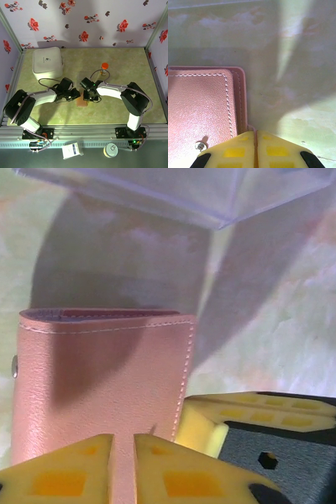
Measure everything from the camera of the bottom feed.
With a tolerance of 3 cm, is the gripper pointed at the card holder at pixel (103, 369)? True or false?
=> true
